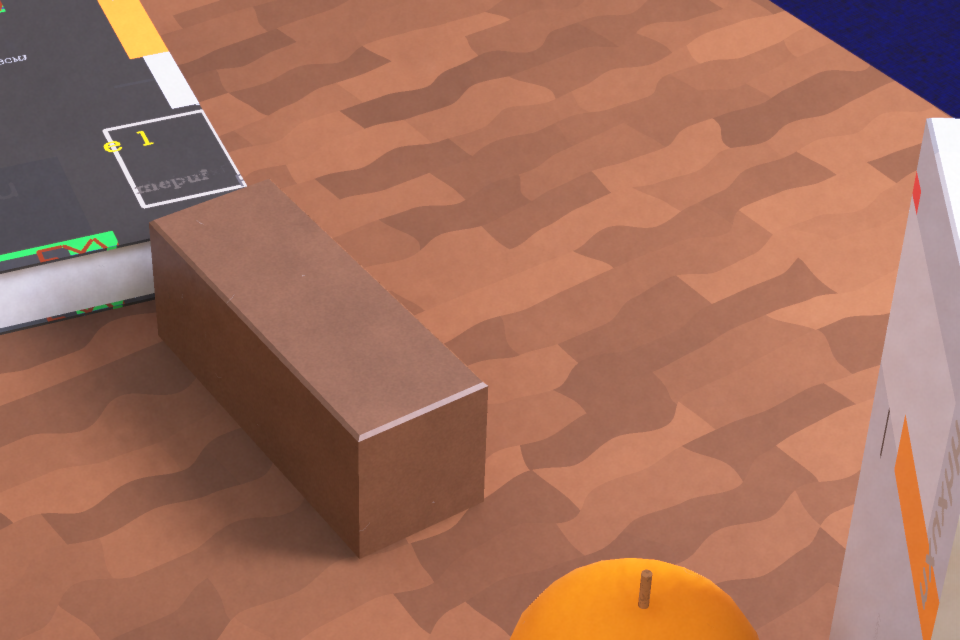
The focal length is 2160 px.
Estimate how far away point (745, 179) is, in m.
0.727
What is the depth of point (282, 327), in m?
0.589
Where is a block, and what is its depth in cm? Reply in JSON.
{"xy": [320, 365], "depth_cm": 57.6}
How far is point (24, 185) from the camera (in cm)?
67.2
